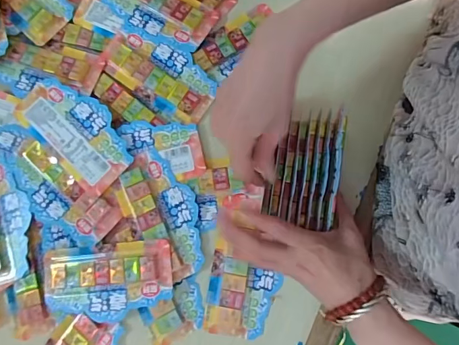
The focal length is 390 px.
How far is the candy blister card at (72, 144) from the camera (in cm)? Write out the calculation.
Endpoints: (37, 85), (118, 176)
True size ~ 14.2 cm
Apparent size = sqrt((118 - 37)**2 + (176 - 85)**2) = 122 px
Distance from the camera = focal length * true size / apparent size = 390 * 14.2 / 122 = 45.4 cm
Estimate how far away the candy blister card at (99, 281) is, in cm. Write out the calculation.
Endpoints: (43, 290), (173, 277)
True size ~ 14.0 cm
Apparent size = sqrt((173 - 43)**2 + (290 - 277)**2) = 131 px
Distance from the camera = focal length * true size / apparent size = 390 * 14.0 / 131 = 41.7 cm
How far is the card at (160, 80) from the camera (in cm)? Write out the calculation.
Endpoints: (108, 46), (211, 102)
True size ~ 14.2 cm
Apparent size = sqrt((211 - 108)**2 + (102 - 46)**2) = 117 px
Distance from the camera = focal length * true size / apparent size = 390 * 14.2 / 117 = 47.3 cm
